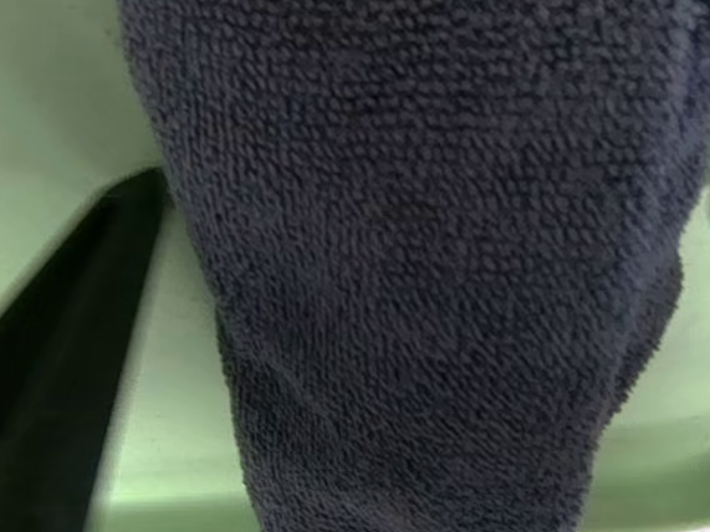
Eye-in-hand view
**Question:** What's the distance to point (26, 490) from the camera position in millimetres?
**Answer:** ~77 mm.

**Question:** From where this photo was taken, how far away is point (105, 373) in millimetres?
**Answer:** ~97 mm.

**Question:** Estimate depth: point (167, 346). (in millimetres)
**Answer:** ~149 mm.

**Question:** Can you tell how far point (286, 148) is from the camera in millimetres?
**Answer:** ~82 mm.

**Question:** Looking at this photo, would you say point (701, 344) is nearer to the camera than point (619, 495)? Yes or no?
**Answer:** Yes.

**Question:** What's the range from the camera to point (76, 347) in millimetres?
**Answer:** ~89 mm.

**Question:** Could you tell me how far apart point (105, 373) and point (286, 148) really are in millimetres?
**Answer:** ~37 mm.

